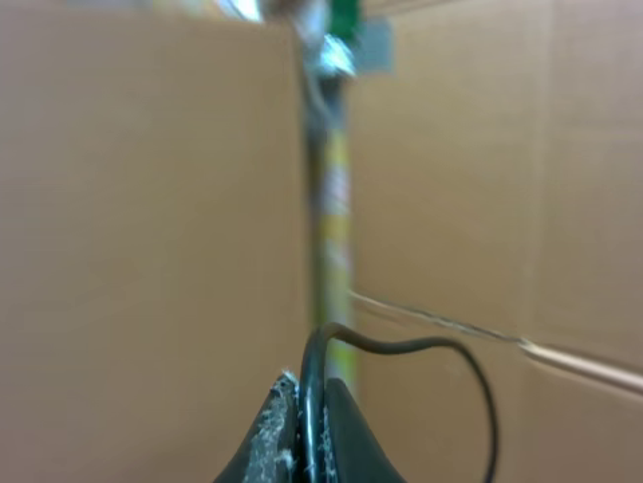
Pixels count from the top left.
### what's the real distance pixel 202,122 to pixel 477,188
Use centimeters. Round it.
26 centimeters

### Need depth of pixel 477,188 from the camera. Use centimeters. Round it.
41 centimeters

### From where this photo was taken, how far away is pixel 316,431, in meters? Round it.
0.07 meters

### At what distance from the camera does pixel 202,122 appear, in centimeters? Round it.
38 centimeters

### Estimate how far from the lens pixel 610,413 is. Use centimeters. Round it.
36 centimeters

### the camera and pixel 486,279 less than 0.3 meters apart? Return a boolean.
false

